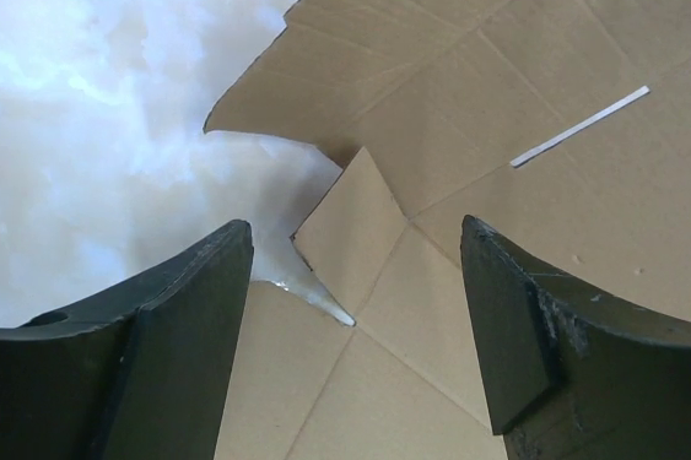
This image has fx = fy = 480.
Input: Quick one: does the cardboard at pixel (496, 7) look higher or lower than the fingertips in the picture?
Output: higher
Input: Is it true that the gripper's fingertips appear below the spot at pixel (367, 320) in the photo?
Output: no
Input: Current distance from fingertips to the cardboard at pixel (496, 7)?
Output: 8.9 centimetres
